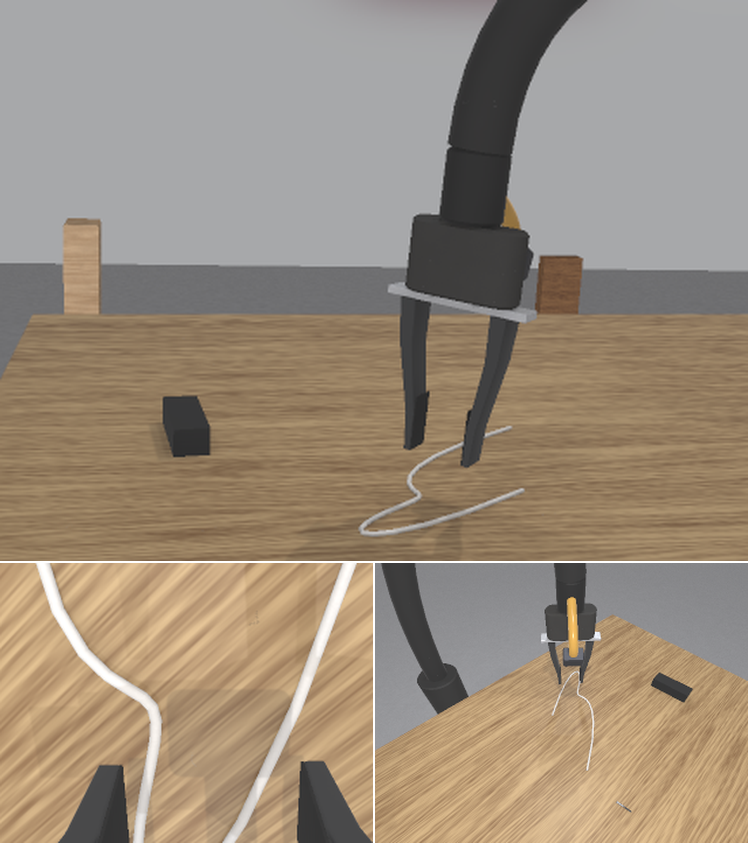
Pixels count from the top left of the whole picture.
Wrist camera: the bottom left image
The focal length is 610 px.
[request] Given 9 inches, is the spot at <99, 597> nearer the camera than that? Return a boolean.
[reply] True
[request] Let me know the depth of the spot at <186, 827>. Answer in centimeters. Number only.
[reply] 19.5
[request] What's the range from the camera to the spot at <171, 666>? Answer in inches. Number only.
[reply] 6.8
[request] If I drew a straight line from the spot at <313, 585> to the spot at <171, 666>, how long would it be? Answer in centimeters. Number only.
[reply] 4.5
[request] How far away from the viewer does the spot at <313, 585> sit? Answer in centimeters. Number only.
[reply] 16.1
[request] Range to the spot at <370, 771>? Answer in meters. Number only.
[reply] 0.182
